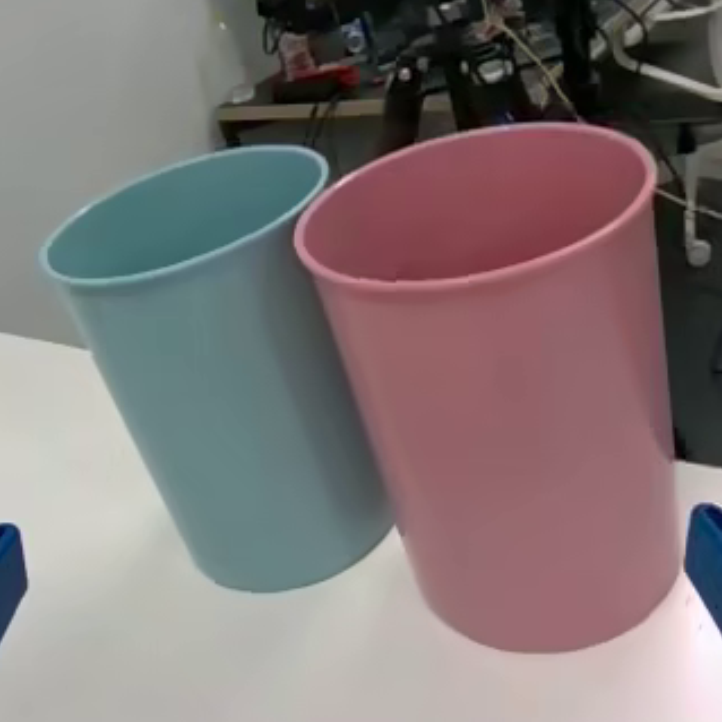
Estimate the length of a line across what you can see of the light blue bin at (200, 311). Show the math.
True size ≈ 26.3 cm
Edges: (162, 172), (359, 554)
Apparent size = √((359 - 162)² + (554 - 172)²) = 430 px
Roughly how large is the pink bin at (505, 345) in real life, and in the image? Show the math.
True size ≈ 26.4 cm
Edges: (470, 134), (507, 648)
Apparent size = √((507 - 470)² + (648 - 134)²) = 515 px
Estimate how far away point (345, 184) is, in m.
0.46
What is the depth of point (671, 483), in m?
0.44
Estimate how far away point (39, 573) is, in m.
0.59
